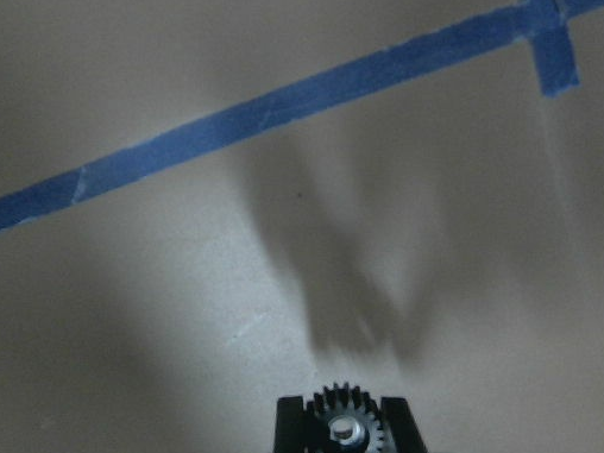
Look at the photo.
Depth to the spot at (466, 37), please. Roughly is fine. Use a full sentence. From where the picture was taken, the spot at (466, 37) is about 15 cm away.
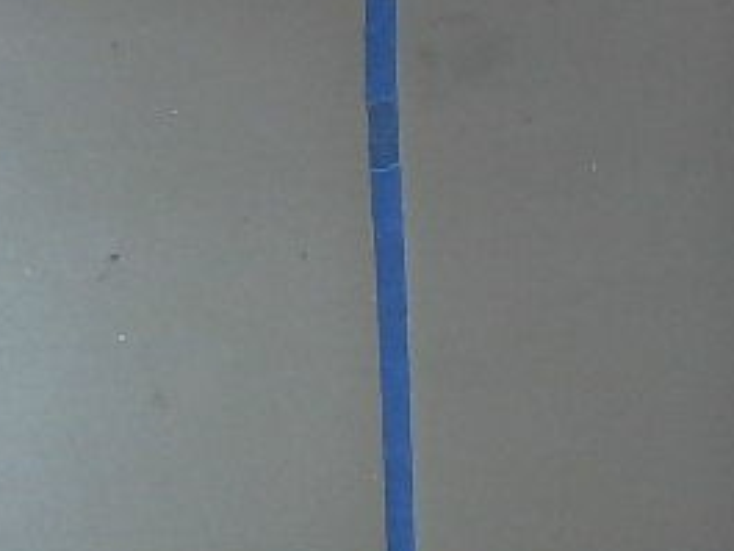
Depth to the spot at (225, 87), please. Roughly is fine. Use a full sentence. From where the picture was taken, the spot at (225, 87) is about 43 cm away.
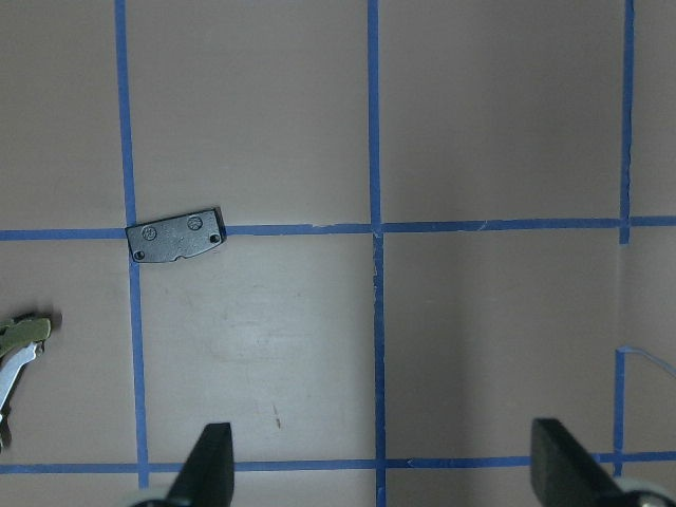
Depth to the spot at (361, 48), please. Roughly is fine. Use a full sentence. From where the picture was taken, the spot at (361, 48) is about 47 cm away.
